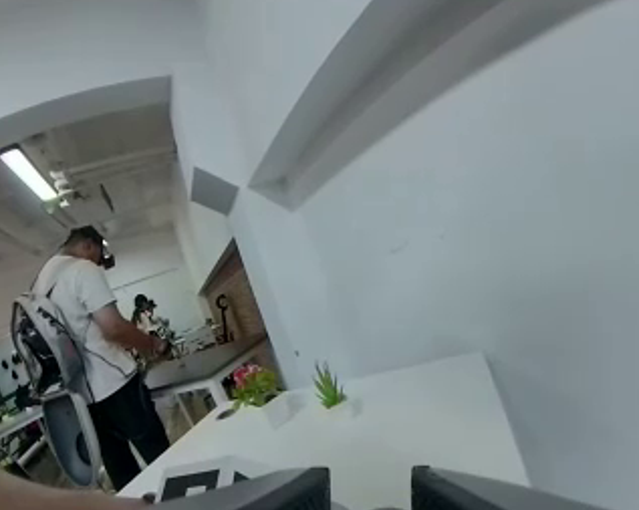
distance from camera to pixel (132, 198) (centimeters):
453
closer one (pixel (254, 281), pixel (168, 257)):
pixel (254, 281)
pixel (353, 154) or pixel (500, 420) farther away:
pixel (353, 154)
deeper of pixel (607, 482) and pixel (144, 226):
pixel (144, 226)
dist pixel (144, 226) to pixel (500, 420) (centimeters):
590
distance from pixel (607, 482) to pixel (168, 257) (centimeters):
590
